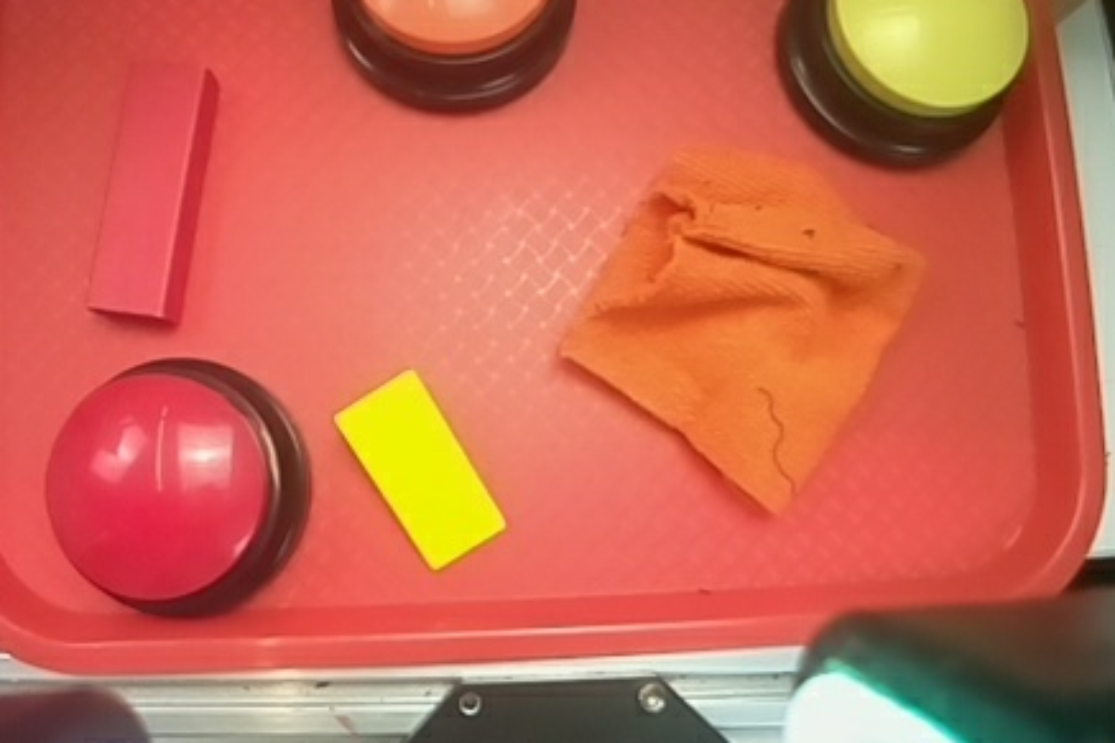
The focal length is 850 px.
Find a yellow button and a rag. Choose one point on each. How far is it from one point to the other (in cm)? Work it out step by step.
Yellow button: at (904, 24), depth ≈ 28.7 cm
Rag: at (748, 317), depth ≈ 28.3 cm
Difference across the image ≈ 12.1 cm
Depth difference = 28.7 - 28.3 = 0.4 cm
Distance = sqrt(difference across the image^2 + depth difference^2) = sqrt(12.1^2 + 0.4^2) = 12.1 cm
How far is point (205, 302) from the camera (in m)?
0.311
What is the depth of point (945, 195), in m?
0.316
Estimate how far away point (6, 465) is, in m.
0.309
